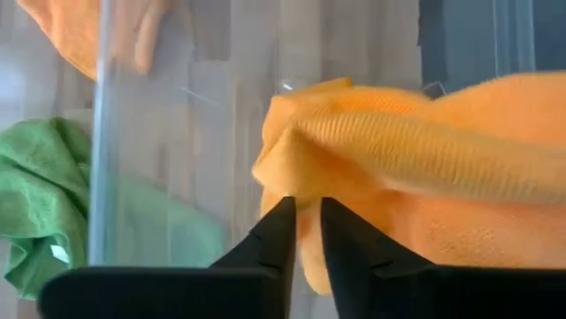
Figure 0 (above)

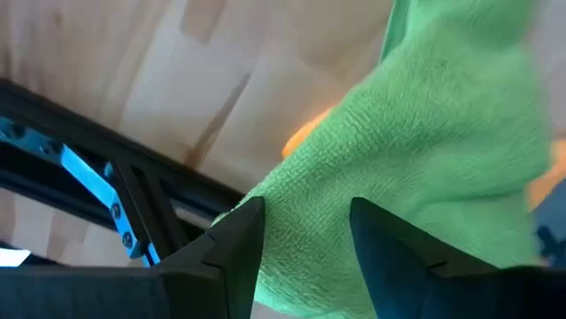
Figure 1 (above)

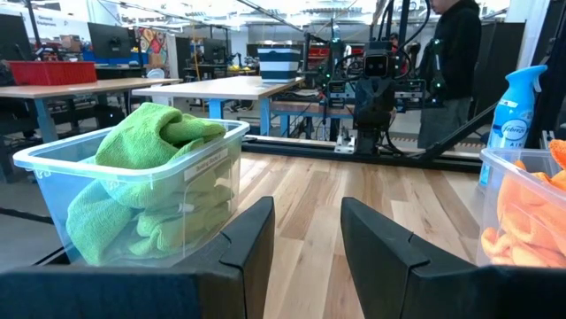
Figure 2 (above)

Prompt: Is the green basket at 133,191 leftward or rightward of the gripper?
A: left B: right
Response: A

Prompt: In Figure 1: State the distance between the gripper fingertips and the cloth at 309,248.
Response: 1.4 cm

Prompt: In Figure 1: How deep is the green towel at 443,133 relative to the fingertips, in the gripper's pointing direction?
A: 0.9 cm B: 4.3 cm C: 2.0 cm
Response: C

